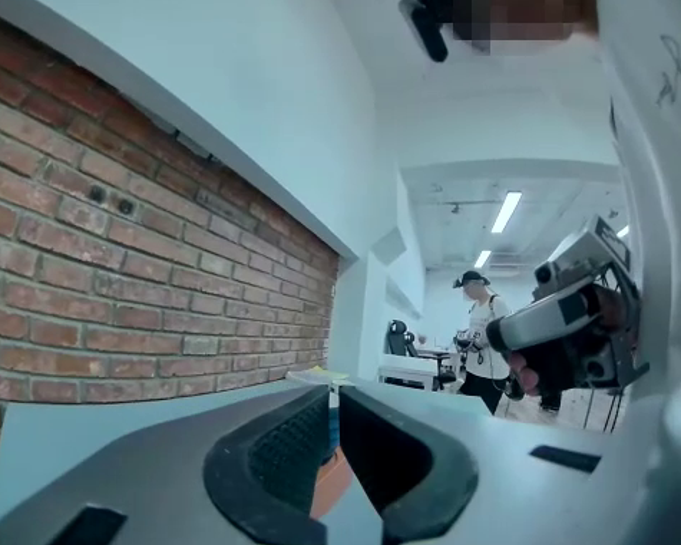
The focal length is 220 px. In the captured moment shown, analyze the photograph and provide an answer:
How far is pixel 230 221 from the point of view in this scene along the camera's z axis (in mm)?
611

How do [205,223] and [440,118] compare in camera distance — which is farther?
[440,118]

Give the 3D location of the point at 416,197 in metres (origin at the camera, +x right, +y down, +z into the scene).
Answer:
(1.158, -1.154, 3.152)

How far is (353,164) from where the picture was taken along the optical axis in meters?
1.133

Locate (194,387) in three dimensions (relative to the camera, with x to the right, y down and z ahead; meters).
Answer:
(-0.397, 0.312, 0.474)

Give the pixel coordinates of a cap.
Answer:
(469, 277)

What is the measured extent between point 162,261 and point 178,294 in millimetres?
91

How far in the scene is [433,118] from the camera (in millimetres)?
1389

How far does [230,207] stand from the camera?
60.9 cm

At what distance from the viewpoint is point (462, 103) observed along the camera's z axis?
52.36 inches

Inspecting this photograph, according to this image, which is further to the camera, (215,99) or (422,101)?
(422,101)

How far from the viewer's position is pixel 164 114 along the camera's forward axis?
34.6 cm

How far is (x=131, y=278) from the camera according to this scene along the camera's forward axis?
357mm

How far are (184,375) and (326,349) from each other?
0.791 m

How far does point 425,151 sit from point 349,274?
99.9 cm

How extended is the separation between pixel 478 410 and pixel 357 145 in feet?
4.667

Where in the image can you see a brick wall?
(112, 290)

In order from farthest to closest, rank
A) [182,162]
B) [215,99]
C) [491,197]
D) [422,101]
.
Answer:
1. [491,197]
2. [422,101]
3. [182,162]
4. [215,99]

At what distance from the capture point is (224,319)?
0.589m
